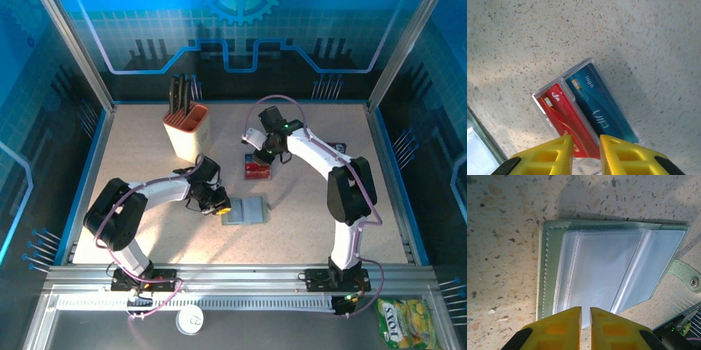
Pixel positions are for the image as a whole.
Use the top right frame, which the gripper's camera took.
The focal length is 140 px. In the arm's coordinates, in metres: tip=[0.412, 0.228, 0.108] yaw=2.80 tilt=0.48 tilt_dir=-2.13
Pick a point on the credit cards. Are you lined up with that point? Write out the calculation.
Credit cards: pixel (587, 109)
Going straight down, the gripper lands at: (581, 125)
Offset right in the picture ≈ 0.006 m
Offset up in the picture ≈ 0.016 m
Picture right, in the arm's axes = (cos(yaw), sin(yaw)) = (cos(2.80), sin(2.80)) = (-0.942, 0.335)
Picture up, in the arm's axes = (-sin(yaw), cos(yaw)) = (-0.335, -0.942)
Move = offset right × picture right + offset up × picture up = 0.006 × (-0.942, 0.335) + 0.016 × (-0.335, -0.942) = (-0.011, -0.013) m
Target = tip + move = (0.412, 0.228) + (-0.011, -0.013) = (0.401, 0.215) m
Distance to move = √((-0.011)² + (-0.013)²) = 0.017 m
Lined up (within 0.02 m)? 0.017 < 0.02, so yes
